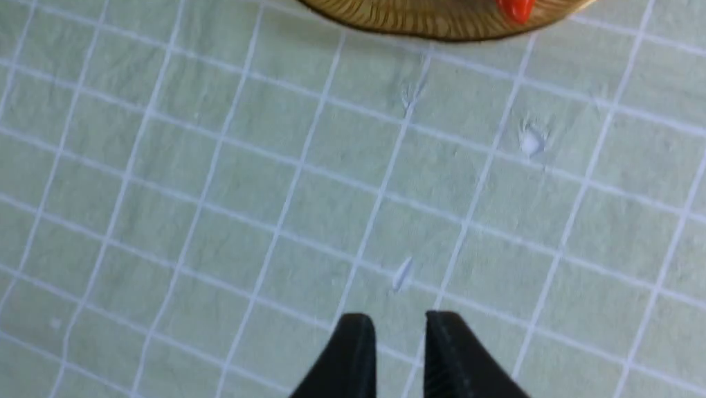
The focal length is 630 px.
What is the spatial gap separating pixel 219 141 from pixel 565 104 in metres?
0.189

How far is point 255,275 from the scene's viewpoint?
1.156 feet

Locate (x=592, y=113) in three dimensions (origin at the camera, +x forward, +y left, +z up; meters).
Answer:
(0.314, -0.121, 0.043)

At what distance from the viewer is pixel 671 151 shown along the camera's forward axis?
30.5cm

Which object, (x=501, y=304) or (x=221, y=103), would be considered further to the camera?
(x=221, y=103)

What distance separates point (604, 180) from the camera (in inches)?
12.27

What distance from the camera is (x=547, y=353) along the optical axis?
31.6cm

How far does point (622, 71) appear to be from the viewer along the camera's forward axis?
1.019 feet

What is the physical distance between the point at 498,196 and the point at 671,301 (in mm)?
98

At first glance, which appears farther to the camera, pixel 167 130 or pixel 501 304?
pixel 167 130

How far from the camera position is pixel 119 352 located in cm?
36.7

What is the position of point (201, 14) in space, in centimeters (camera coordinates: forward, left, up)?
(36.2, 8.6, 10.5)

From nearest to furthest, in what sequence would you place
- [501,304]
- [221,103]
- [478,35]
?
[478,35] < [501,304] < [221,103]

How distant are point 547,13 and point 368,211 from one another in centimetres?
13.4

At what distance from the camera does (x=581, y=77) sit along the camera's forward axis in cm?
31.5

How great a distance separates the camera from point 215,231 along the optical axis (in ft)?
1.173

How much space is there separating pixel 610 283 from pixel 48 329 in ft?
1.041

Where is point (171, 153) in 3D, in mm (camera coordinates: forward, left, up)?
(365, 104, 26)

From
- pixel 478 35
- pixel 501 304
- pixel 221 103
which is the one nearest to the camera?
pixel 478 35

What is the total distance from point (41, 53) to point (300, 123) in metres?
0.169

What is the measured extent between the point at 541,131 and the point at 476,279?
8.3 centimetres

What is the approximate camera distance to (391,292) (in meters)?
0.336

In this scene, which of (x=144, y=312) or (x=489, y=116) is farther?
(x=144, y=312)
